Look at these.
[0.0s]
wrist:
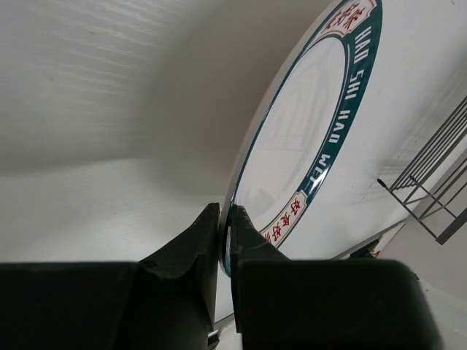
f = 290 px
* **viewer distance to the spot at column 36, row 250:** 13.8 centimetres
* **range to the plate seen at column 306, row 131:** 20.1 centimetres
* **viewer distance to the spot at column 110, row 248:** 16.9 centimetres
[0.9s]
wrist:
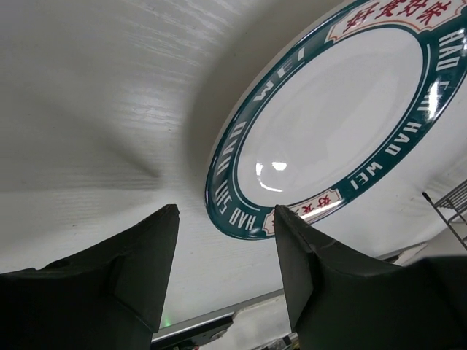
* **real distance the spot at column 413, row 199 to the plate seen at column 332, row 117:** 34.4 centimetres
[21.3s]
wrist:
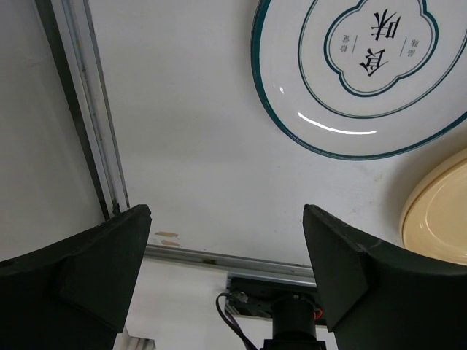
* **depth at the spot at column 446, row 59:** 21.7 centimetres
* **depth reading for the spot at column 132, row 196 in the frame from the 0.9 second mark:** 14.6 centimetres
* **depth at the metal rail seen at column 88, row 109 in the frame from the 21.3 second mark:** 33.9 centimetres
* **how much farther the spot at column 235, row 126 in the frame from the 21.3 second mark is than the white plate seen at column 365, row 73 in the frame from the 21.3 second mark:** 4.8 centimetres
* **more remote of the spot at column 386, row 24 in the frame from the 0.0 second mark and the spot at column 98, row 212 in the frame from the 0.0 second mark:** The spot at column 386, row 24 in the frame from the 0.0 second mark
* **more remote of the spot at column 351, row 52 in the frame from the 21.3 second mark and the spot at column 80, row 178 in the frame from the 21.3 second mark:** The spot at column 80, row 178 in the frame from the 21.3 second mark
